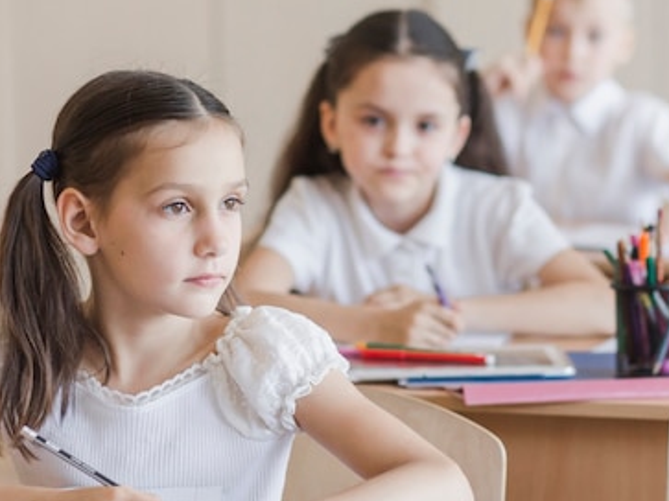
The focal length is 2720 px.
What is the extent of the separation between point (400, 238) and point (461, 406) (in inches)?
38.1

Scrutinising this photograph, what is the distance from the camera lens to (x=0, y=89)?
24.8 ft

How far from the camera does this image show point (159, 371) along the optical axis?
2641 millimetres

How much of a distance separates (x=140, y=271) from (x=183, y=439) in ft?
0.61

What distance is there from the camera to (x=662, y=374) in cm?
342

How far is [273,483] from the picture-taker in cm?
265

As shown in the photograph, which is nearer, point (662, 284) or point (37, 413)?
point (37, 413)

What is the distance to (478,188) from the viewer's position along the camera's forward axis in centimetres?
434

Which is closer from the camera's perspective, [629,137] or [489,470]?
[489,470]

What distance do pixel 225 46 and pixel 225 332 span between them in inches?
191

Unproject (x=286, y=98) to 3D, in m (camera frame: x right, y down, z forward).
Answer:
(-0.13, -0.41, 7.39)

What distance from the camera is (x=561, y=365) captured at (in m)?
3.47

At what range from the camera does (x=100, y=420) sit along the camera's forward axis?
262 cm

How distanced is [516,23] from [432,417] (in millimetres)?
4544

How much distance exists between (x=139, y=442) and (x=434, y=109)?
1558mm

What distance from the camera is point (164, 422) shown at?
2.61 m

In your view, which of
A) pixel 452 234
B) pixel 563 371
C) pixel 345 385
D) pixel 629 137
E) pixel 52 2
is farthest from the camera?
pixel 52 2

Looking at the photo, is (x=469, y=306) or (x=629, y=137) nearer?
(x=469, y=306)

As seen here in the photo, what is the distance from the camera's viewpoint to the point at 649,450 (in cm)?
330

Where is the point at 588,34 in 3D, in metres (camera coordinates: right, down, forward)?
(0.57, -0.49, 6.11)

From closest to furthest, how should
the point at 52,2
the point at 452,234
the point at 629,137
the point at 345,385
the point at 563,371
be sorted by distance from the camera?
the point at 345,385
the point at 563,371
the point at 452,234
the point at 629,137
the point at 52,2

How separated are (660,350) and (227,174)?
1.07 meters

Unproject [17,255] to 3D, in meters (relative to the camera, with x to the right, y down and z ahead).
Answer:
(-0.31, 0.00, 2.65)
